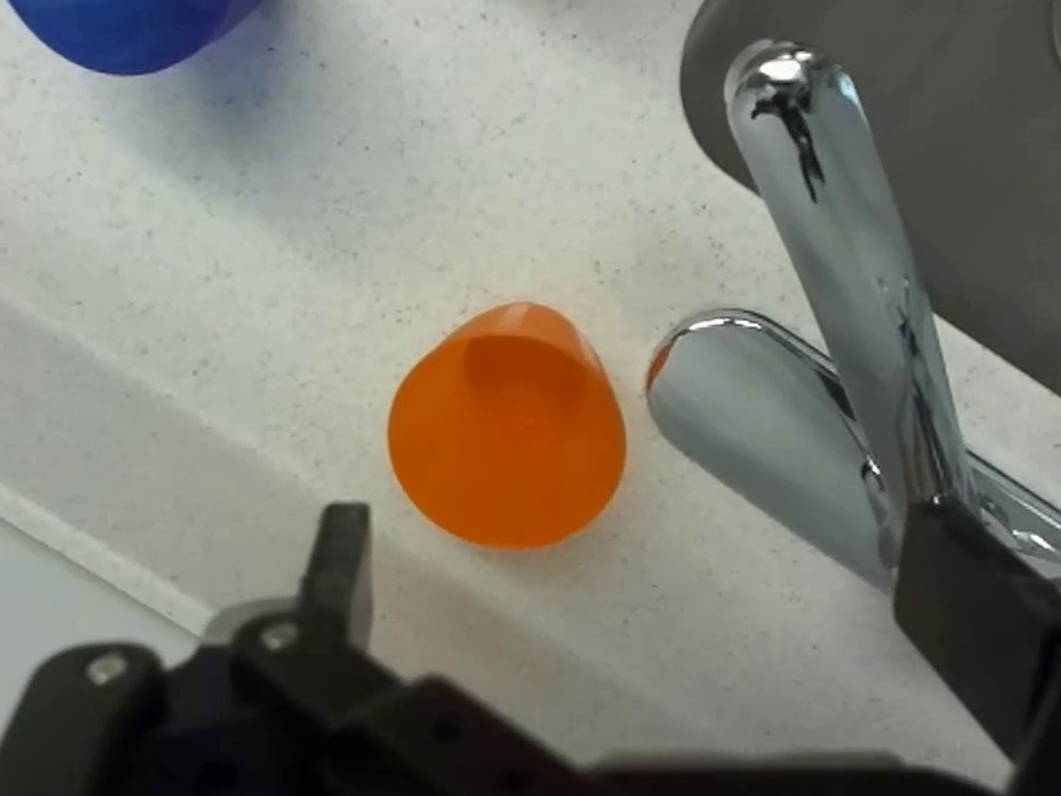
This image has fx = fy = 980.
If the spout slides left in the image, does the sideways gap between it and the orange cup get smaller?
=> yes
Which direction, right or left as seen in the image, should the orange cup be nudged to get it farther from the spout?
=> left
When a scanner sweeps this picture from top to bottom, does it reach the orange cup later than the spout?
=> yes
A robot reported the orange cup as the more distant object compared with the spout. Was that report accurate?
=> yes
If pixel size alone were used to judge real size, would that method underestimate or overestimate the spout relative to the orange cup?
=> overestimate
